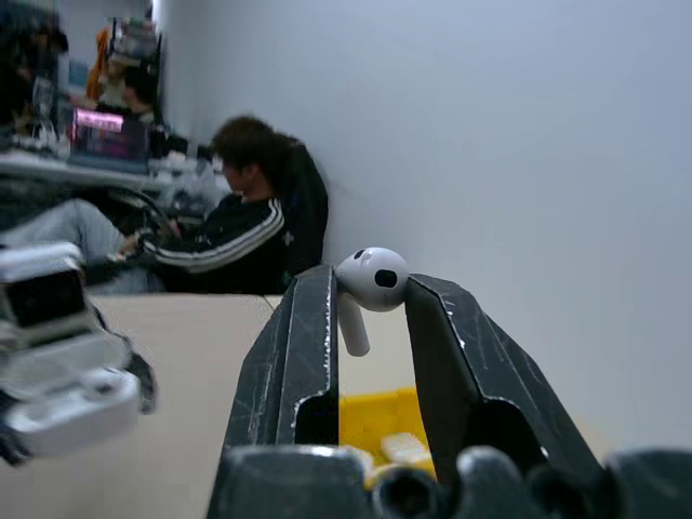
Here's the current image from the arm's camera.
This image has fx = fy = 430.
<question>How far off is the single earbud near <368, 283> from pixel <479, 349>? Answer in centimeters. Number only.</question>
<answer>3.6</answer>
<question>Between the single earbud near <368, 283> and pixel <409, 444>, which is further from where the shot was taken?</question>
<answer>pixel <409, 444></answer>
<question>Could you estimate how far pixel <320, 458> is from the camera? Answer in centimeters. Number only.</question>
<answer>4.6</answer>
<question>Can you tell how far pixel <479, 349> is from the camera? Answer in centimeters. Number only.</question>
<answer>6.5</answer>
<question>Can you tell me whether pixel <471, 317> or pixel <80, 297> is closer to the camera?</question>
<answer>pixel <471, 317></answer>
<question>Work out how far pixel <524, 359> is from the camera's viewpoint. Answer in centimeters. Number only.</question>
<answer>6.4</answer>
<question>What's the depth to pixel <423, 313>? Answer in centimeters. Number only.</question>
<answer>8.3</answer>
